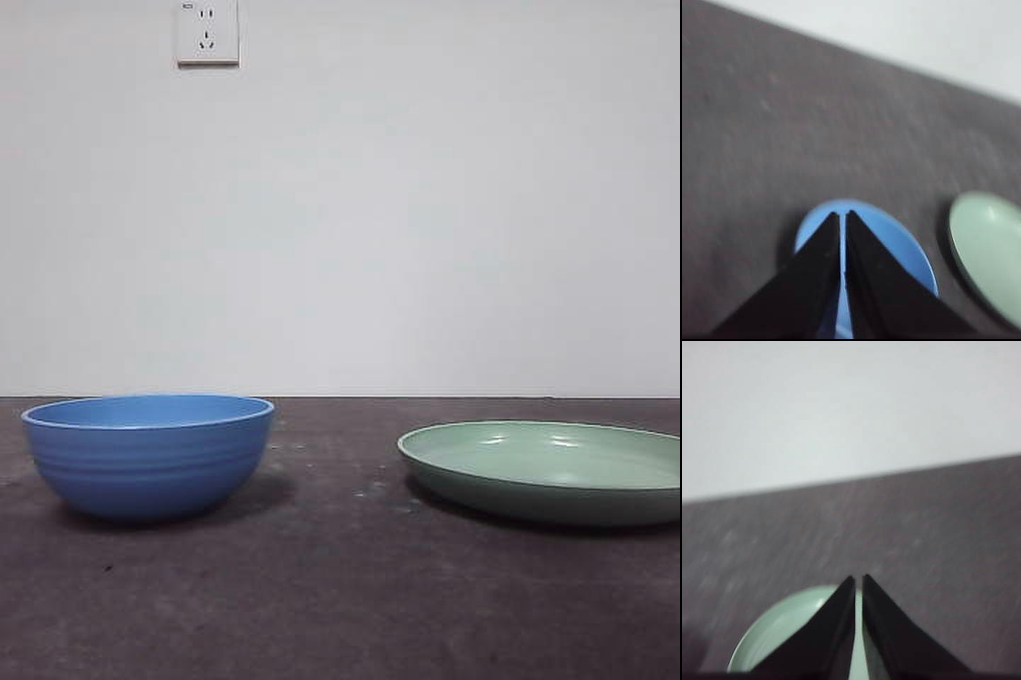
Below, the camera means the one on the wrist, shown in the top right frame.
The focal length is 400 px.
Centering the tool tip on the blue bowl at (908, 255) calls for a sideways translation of 0.062 m right.
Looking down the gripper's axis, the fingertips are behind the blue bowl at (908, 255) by 0.219 m.
